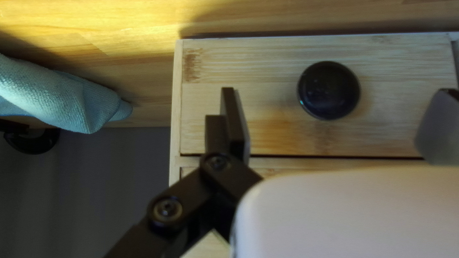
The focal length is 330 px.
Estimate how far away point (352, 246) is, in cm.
6.1
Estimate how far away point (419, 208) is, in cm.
6.8
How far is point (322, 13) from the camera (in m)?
0.19
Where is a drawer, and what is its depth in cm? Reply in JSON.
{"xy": [261, 67], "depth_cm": 20.1}
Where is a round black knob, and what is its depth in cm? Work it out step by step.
Pixel: (328, 89)
Endpoints: (297, 90), (360, 90)
Size in the image = 360 − 297 = 63 px
Physical size ≈ 3.3 cm
Depth = focal length × physical size ÷ size in the image = 330 × 3.3 ÷ 63 = 17.3 cm
